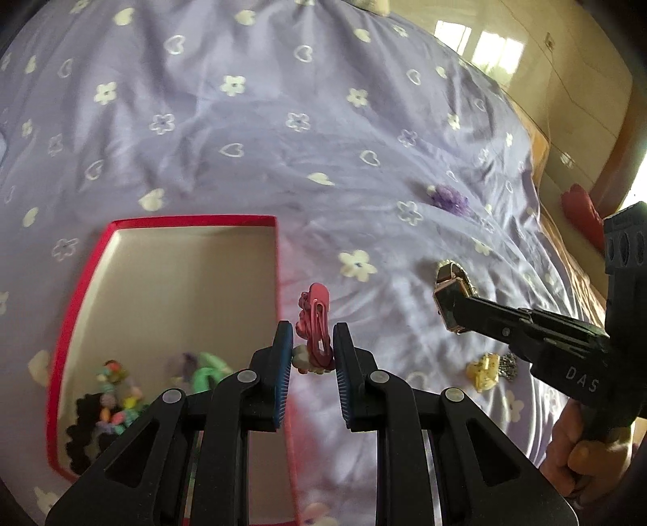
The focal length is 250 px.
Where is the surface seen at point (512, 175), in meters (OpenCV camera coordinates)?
(0.625, -0.281, 0.550)

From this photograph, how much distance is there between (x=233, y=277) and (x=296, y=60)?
42.0 centimetres

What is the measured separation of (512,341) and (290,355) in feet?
0.407

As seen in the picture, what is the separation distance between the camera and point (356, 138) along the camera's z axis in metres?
0.440

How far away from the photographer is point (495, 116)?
1.511 feet

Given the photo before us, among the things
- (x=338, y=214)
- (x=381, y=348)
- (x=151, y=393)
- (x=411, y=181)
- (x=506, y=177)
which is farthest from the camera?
(x=506, y=177)

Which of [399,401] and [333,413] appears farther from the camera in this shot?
[333,413]

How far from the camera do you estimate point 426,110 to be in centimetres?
43.2

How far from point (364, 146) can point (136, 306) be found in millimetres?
455

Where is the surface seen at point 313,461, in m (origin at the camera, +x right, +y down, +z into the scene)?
(0.001, 0.143, 0.143)

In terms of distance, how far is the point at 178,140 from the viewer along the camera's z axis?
0.330 meters

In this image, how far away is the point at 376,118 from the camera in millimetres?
444

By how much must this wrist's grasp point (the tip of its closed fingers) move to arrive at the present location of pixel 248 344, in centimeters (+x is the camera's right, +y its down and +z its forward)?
(-5.4, 3.1, 6.8)

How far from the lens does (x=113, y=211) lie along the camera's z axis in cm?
25.5

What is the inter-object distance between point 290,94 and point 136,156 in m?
0.294

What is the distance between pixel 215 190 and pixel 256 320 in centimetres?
19.4

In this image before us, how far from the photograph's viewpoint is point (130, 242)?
0.794 ft

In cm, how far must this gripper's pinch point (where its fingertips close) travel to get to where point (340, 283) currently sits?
13.3

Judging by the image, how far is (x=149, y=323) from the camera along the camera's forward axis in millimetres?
193

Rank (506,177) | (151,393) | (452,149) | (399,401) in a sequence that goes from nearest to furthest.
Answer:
(399,401), (151,393), (452,149), (506,177)

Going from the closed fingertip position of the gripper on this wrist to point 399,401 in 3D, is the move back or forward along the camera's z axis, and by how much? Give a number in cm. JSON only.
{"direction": "back", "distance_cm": 6.5}

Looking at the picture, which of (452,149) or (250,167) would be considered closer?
(250,167)

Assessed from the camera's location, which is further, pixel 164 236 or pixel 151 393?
pixel 164 236

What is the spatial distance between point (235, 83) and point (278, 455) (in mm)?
506

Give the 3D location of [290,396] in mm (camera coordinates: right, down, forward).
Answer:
(-17, 102, 176)

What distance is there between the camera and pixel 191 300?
8.52 inches

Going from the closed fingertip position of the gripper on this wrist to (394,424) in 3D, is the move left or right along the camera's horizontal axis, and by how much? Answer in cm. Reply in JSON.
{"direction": "right", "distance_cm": 2.3}
